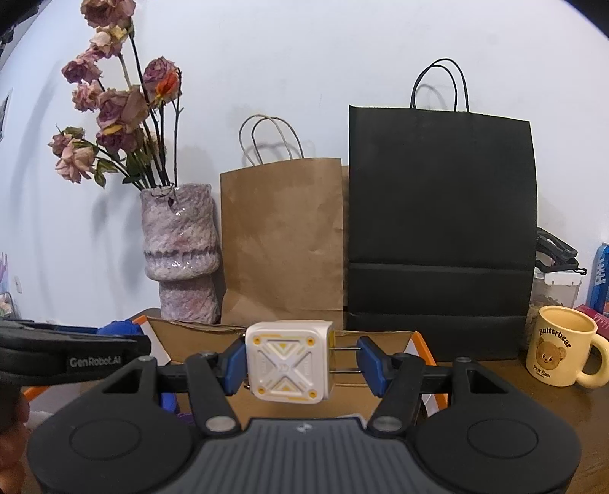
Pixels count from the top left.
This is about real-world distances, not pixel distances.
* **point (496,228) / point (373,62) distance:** 0.324 m
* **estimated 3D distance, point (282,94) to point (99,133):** 0.299 m
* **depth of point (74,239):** 0.625 m
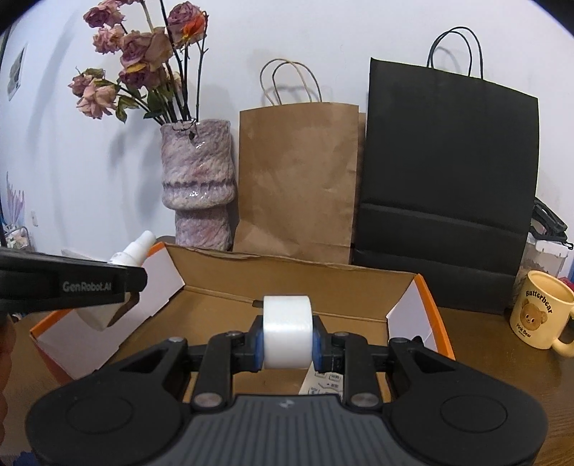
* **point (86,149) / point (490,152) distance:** 0.988 m
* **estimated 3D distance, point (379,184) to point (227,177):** 0.248 m
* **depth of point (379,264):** 0.345 m
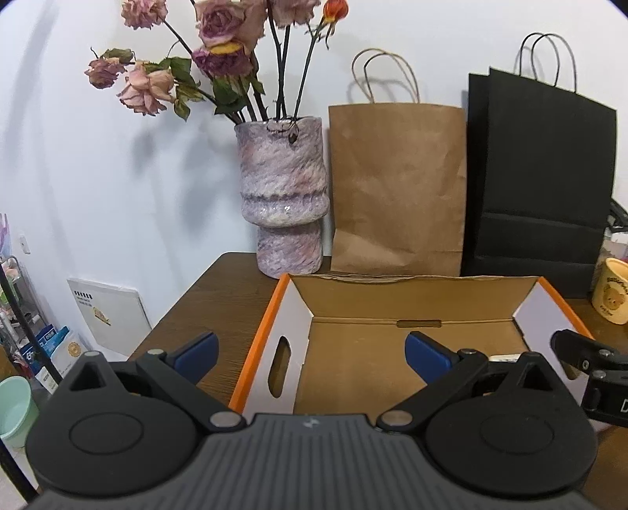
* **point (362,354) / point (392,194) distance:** 0.228 m
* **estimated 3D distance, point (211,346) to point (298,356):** 0.172 m
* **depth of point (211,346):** 0.126 m
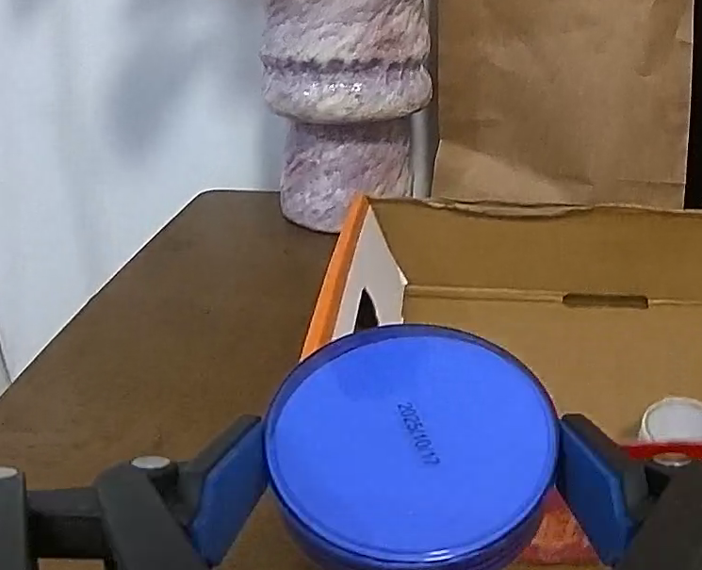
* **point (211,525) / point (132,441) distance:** 0.246 m
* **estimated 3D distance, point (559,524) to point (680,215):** 0.250 m
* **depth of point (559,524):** 0.244 m
